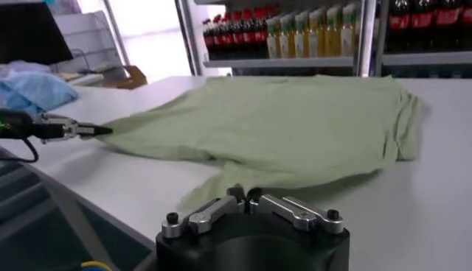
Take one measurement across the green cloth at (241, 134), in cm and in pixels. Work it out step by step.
Real size ≈ 52.7 cm
Edges: (130, 153), (419, 106)
Size in pixels = √((419 − 130)² + (153 − 106)²) = 293 px
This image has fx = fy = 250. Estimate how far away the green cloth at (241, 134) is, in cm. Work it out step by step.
Depth = focal length × real size / size in pixels = 250 × 52.7 / 293 = 45.0 cm
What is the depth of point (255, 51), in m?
1.338
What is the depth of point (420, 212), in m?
0.248
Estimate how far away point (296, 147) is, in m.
0.382
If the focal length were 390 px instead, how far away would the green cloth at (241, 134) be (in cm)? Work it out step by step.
Depth = focal length × real size / size in pixels = 390 × 52.7 / 293 = 70.1 cm
